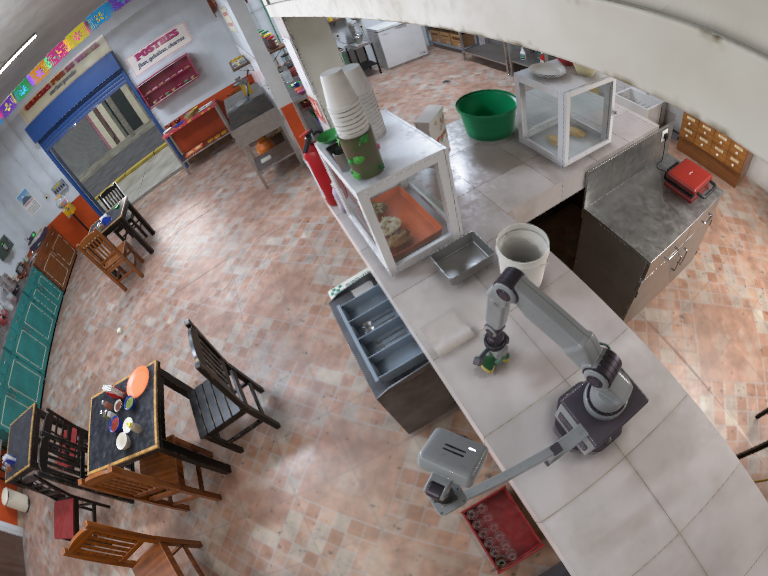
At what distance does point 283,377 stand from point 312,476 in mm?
814

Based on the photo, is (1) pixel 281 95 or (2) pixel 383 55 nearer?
(1) pixel 281 95

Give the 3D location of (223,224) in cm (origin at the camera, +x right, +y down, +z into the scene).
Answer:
(-201.8, -79.8, 420.8)

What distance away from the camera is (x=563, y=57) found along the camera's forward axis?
24.3cm

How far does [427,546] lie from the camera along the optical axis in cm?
168.5

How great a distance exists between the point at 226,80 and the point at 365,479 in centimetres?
644.4

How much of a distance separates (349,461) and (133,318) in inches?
131.07

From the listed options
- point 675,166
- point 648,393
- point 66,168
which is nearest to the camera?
point 648,393

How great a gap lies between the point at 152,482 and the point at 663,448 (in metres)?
2.450

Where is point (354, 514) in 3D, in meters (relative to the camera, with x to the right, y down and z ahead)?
(-0.179, 1.377, 1.904)

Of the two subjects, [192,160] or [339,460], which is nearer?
[339,460]

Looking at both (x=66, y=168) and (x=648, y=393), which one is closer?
(x=648, y=393)

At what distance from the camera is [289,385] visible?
2.583 metres

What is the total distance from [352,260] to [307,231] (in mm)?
739

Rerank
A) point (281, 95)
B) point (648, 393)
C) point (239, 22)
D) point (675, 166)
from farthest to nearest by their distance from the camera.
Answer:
point (281, 95), point (239, 22), point (675, 166), point (648, 393)

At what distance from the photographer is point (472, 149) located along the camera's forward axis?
6.295ft

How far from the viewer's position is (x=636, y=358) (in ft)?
3.321

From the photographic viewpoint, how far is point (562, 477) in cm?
88.5

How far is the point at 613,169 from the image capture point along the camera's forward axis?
1.694 m

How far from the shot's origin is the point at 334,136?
57.99 inches

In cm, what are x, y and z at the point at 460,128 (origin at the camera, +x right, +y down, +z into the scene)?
(47.9, -99.9, 208.8)

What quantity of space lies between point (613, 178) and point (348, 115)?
1627 mm

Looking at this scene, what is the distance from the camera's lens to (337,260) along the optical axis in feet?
10.559
